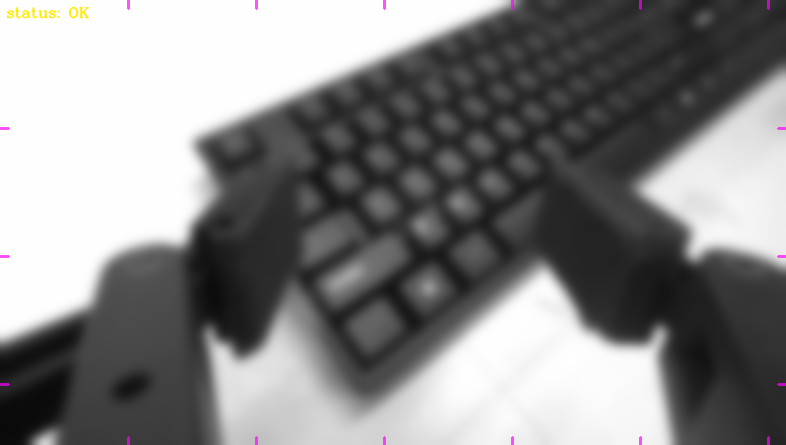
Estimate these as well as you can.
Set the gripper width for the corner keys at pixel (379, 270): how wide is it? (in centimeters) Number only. 1.5
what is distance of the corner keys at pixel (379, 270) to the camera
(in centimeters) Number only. 14.9
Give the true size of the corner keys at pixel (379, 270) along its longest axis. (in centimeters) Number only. 3.6
